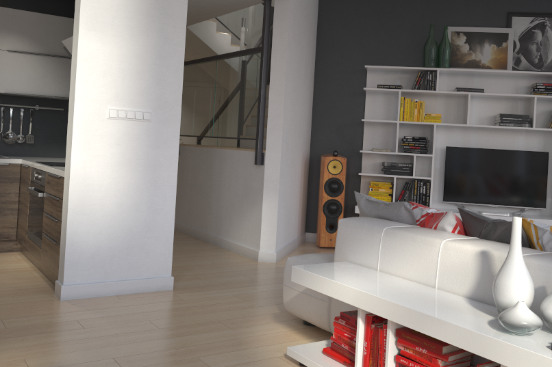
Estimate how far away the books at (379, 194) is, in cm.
685.5
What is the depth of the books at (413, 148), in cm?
679.9
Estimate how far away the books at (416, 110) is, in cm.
680.1
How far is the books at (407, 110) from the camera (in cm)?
681.8
